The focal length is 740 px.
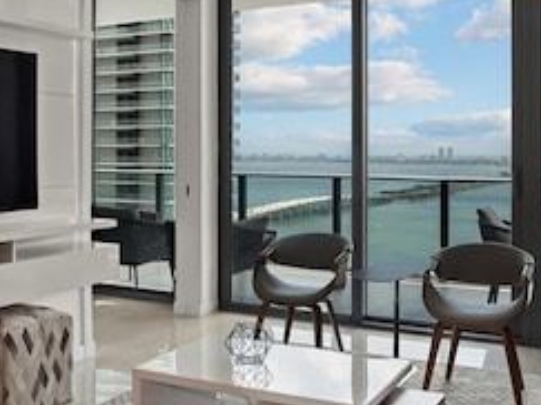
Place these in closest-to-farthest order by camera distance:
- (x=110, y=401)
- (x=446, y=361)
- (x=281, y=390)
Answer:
(x=281, y=390), (x=110, y=401), (x=446, y=361)

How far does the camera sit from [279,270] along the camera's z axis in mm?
5495

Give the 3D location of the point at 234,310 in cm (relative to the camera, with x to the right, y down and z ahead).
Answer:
(-26, 78, 558)

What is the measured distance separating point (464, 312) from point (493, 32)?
1.93 metres

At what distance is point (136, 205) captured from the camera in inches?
234

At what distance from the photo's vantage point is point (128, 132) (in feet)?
19.3

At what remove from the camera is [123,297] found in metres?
6.05

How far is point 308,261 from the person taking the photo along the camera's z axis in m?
4.55

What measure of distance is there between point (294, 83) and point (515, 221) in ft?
5.85

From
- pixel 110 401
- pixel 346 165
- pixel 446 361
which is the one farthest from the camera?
pixel 346 165

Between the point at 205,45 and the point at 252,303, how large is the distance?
1.93 m

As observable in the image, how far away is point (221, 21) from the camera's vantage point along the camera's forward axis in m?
5.43

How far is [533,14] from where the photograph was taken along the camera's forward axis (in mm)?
4403

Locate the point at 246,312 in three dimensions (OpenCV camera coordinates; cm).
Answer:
(-18, 79, 553)

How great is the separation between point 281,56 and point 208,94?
618mm

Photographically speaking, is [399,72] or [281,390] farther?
[399,72]

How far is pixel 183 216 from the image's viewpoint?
5.50 metres

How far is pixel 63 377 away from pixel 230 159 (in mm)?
2290

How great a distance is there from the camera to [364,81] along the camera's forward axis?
5004 mm

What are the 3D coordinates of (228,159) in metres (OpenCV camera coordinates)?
(-0.31, -0.33, 5.50)

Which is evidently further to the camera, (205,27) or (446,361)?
(205,27)

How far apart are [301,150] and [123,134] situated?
1.53 meters

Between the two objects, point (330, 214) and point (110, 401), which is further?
point (330, 214)
